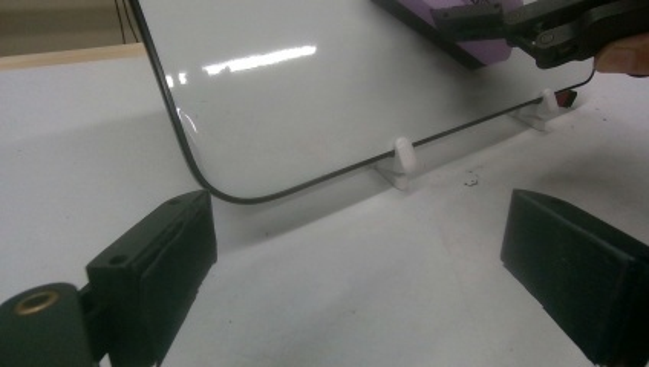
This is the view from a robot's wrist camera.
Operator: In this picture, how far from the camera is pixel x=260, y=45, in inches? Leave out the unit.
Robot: 7
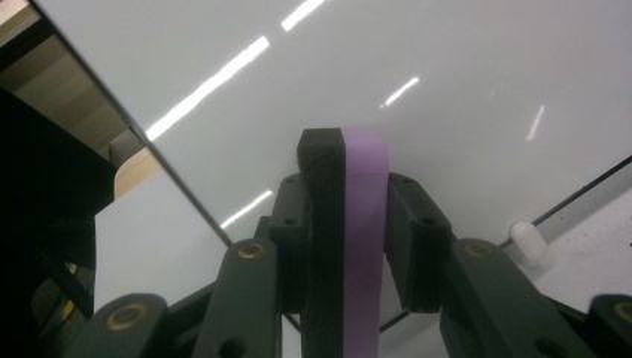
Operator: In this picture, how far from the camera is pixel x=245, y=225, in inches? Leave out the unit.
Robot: 6
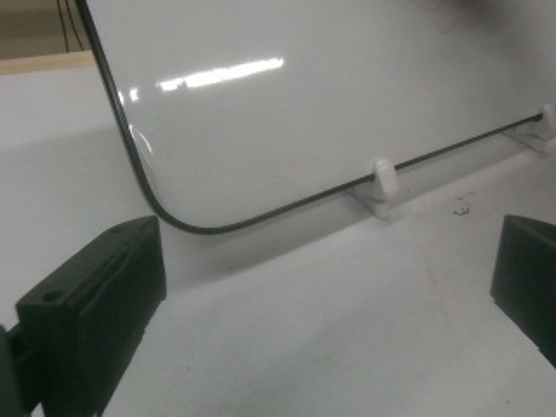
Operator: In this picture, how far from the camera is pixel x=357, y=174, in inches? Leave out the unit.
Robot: 8
